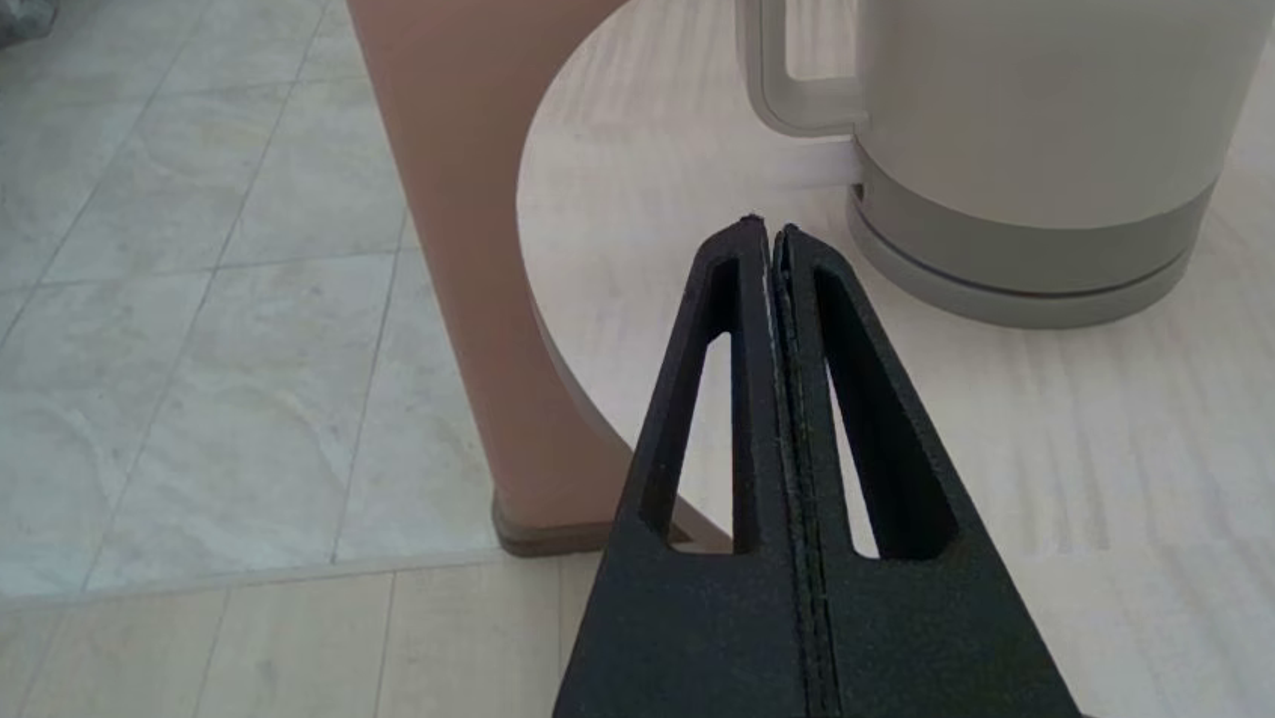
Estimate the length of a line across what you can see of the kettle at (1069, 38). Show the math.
Physical span ≈ 17.8 cm
Edges: (736, 38), (1266, 38)
Span in pixels = 1266 - 736 = 530 px
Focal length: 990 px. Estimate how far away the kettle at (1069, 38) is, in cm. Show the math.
Depth = focal length × physical span / span in pixels = 990 × 17.8 / 530 = 33.2 cm
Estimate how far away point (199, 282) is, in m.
1.615
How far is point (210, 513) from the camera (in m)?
1.278
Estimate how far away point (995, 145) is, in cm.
33.6
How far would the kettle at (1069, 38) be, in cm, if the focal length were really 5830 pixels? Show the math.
Depth = focal length × physical span / span in pixels = 5830 × 17.8 / 530 = 195.8 cm
